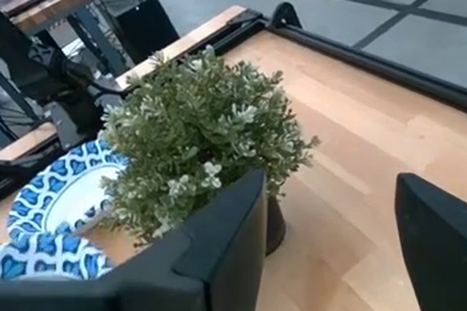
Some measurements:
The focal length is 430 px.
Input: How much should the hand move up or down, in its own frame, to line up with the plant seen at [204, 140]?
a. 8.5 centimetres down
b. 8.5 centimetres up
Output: a.
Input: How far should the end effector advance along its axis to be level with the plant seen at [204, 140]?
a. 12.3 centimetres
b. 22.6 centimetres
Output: b.
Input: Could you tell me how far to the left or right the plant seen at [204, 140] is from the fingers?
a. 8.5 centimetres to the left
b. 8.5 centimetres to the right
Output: a.
